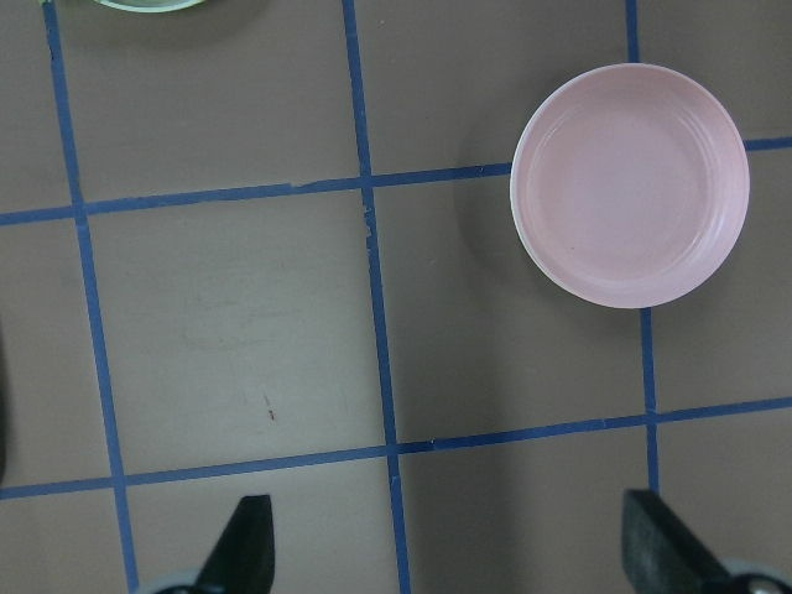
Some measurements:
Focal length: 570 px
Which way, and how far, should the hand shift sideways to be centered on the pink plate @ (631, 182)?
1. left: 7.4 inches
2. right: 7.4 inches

2. right: 7.4 inches

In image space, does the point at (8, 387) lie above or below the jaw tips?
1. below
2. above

2. above

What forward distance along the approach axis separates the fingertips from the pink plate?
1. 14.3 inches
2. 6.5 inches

1. 14.3 inches

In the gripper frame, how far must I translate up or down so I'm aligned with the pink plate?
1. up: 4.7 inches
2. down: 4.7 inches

1. up: 4.7 inches

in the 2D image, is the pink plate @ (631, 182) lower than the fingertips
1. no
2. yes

1. no

